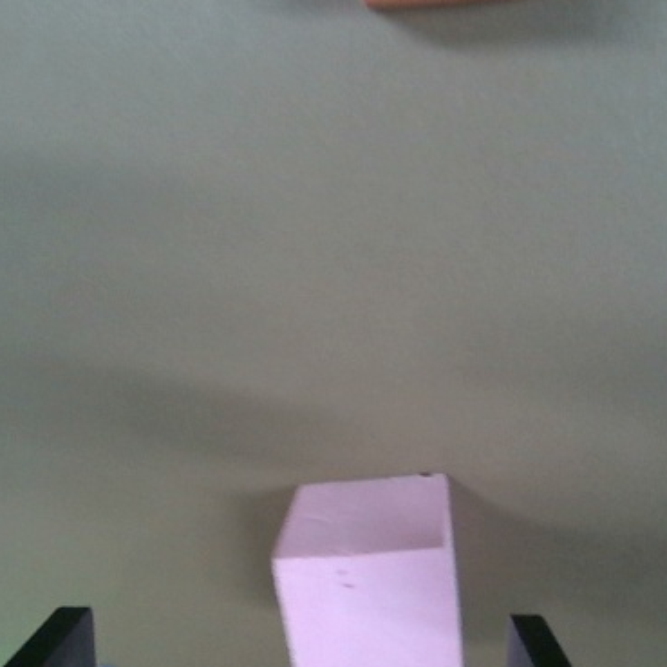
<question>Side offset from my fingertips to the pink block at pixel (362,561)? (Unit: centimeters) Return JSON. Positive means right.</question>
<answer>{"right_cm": 1.6}</answer>
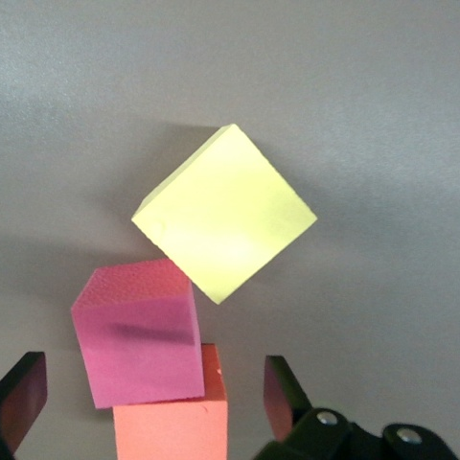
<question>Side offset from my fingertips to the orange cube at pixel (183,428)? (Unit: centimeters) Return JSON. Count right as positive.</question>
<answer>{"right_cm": 1.3}</answer>
